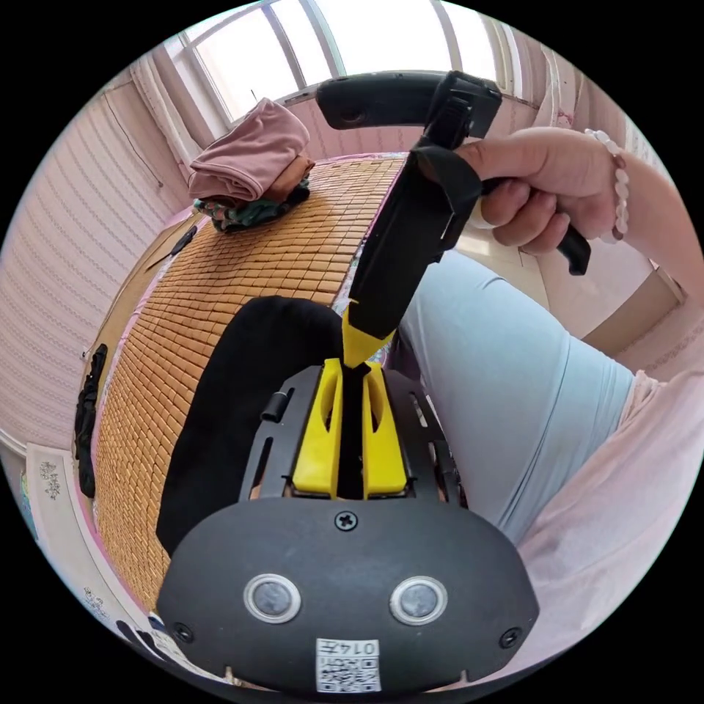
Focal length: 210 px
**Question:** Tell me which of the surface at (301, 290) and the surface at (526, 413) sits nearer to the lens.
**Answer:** The surface at (526, 413).

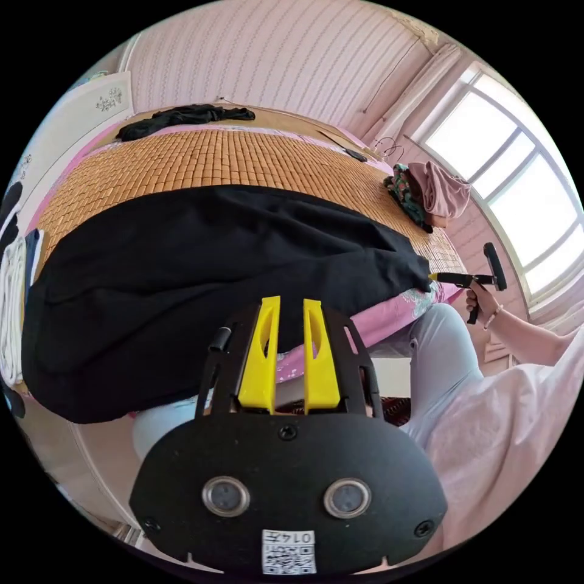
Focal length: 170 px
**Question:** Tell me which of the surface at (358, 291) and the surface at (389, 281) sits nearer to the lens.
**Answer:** The surface at (358, 291).

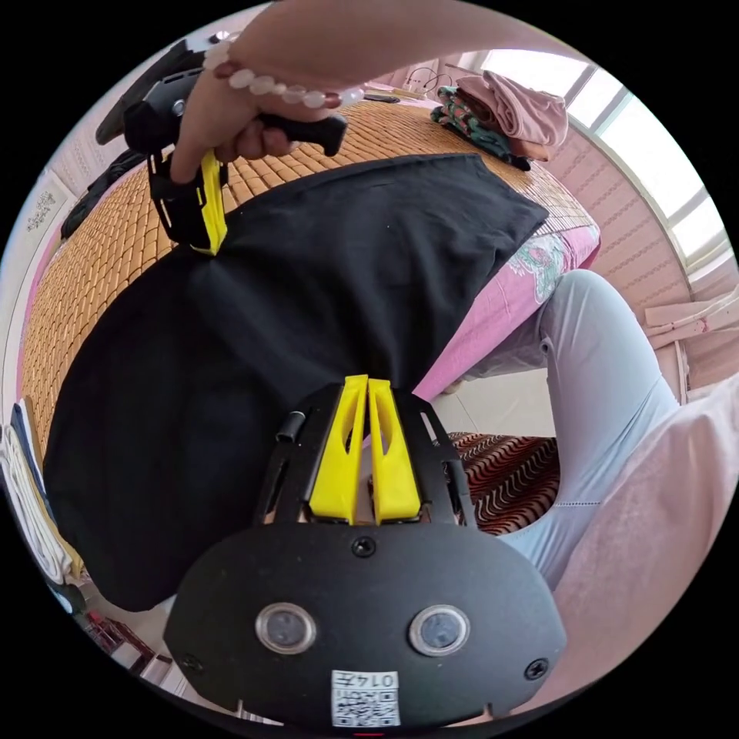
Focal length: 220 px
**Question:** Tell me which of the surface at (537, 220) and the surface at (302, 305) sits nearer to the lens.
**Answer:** The surface at (302, 305).

